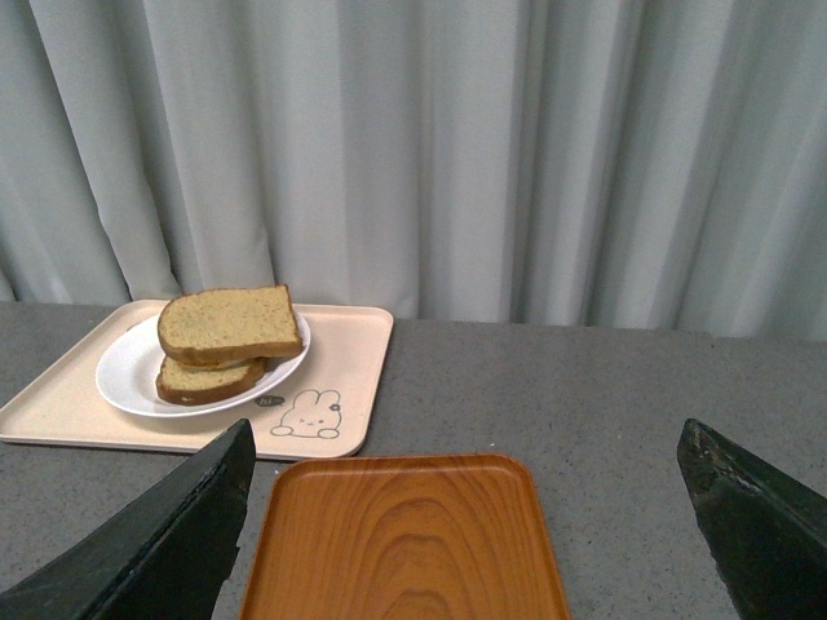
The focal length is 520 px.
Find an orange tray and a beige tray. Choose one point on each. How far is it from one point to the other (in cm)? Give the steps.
Orange tray: at (408, 536), depth: about 40.1 cm
Beige tray: at (61, 410), depth: about 53.7 cm
Offset across the image: about 37.5 cm
Depth offset = 53.7 - 40.1 = 13.6 cm
Total distance = sqrt(offset across the image^2 + depth offset^2) = sqrt(37.5^2 + 13.6^2) = 39.9 cm
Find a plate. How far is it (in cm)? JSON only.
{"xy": [131, 362], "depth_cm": 59.8}
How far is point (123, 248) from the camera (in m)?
0.649
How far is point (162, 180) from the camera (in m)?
0.630
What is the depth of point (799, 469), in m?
0.456
